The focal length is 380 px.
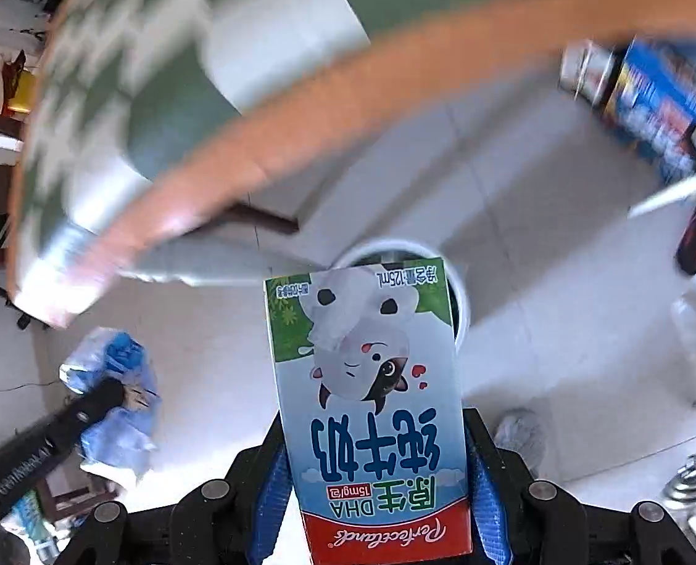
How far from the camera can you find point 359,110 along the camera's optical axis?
0.182 m

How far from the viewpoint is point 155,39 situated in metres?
0.192

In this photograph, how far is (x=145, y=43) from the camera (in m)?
0.198

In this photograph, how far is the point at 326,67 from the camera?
0.162m

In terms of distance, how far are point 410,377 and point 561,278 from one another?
76.6 cm

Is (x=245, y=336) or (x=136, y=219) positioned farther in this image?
(x=245, y=336)

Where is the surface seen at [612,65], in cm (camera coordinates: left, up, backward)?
(-47.3, 42.6, -49.3)

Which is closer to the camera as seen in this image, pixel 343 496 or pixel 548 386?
pixel 343 496

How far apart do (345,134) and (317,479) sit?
0.545 feet

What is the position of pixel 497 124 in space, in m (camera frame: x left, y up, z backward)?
(-0.339, 0.381, -0.790)

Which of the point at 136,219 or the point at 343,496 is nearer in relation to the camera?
the point at 343,496

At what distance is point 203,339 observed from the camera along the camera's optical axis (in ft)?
3.627

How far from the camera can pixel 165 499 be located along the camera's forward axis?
1.188 m

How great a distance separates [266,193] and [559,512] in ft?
3.473

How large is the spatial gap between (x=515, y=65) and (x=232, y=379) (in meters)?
1.065

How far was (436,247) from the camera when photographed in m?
0.838

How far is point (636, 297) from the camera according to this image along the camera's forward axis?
0.648m
